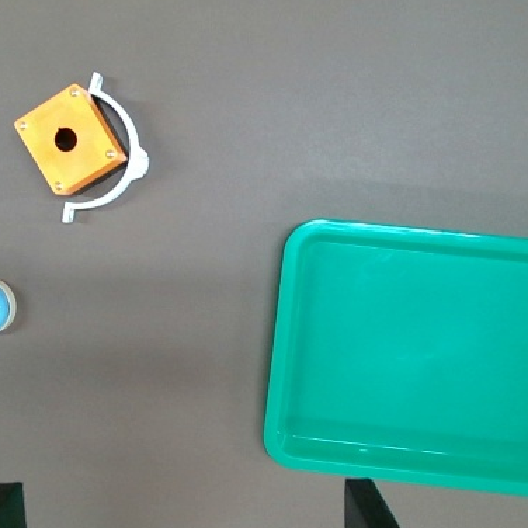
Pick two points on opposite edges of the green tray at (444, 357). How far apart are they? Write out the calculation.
Actual size ≈ 26.0 cm
Opposite edges: (431, 483), (458, 234)
Apparent size = √((458 − 431)² + (483 − 234)²) = 250 px
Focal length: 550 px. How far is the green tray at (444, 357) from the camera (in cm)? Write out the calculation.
Depth = focal length × actual size / apparent size = 550 × 26.0 / 250 = 57.2 cm
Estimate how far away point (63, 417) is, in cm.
61.3
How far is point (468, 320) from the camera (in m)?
0.56
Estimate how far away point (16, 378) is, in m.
0.61
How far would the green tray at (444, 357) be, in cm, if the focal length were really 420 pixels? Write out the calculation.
Depth = focal length × actual size / apparent size = 420 × 26.0 / 250 = 43.7 cm
